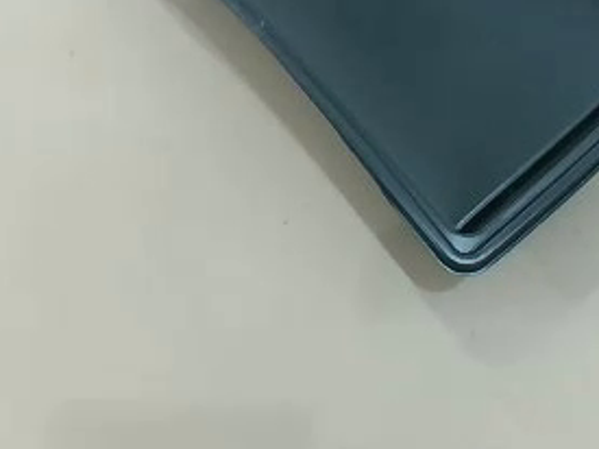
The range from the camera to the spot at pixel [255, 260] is 0.251m.
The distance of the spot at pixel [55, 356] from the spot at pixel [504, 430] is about 0.147m.
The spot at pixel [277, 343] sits 0.246m from the camera.
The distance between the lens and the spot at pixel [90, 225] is 0.254m.
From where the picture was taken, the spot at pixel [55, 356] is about 0.246m away.
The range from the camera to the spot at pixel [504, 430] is 0.239m.
